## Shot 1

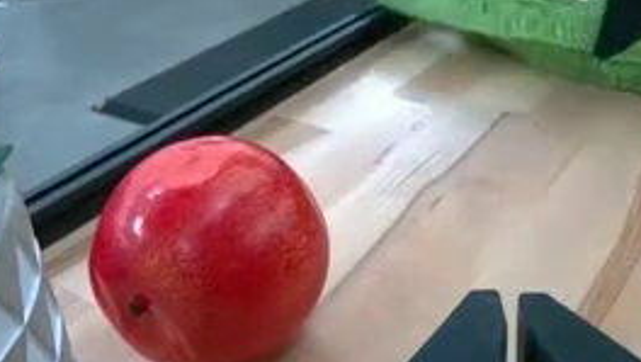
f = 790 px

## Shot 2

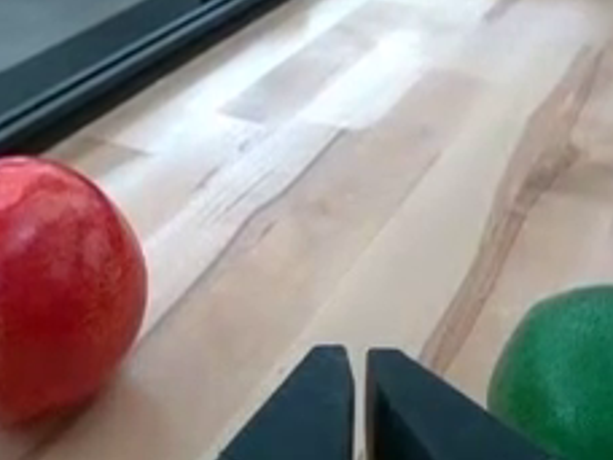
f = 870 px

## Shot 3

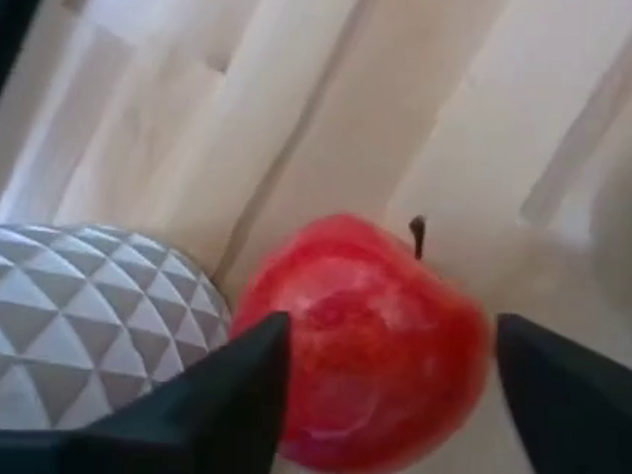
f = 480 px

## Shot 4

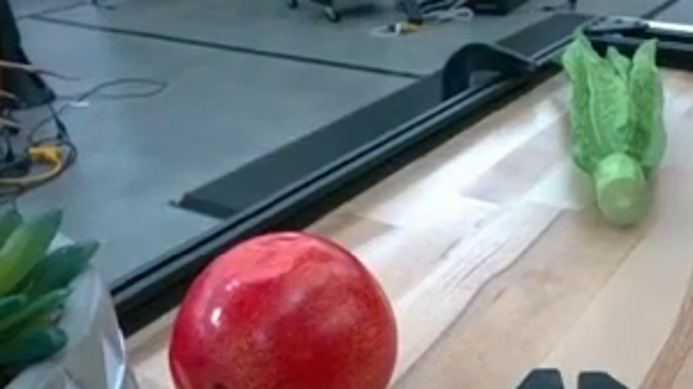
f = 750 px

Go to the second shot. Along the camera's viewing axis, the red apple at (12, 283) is 0.245 m out.
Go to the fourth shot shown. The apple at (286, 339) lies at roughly 0.258 m from the camera.
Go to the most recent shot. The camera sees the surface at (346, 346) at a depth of 0.264 m.
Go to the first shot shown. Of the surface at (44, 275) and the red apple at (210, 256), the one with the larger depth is the red apple at (210, 256).
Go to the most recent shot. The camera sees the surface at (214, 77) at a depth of 3.984 m.
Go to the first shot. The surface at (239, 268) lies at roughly 0.261 m from the camera.
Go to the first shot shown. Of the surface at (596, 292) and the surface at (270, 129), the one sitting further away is the surface at (270, 129).
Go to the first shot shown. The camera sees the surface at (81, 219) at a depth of 0.395 m.
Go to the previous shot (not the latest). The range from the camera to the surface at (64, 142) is 0.247 m.
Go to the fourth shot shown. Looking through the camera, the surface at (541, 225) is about 0.438 m away.
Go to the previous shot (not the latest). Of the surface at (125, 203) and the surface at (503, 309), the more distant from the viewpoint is the surface at (125, 203).
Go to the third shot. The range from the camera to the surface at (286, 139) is 0.217 m.
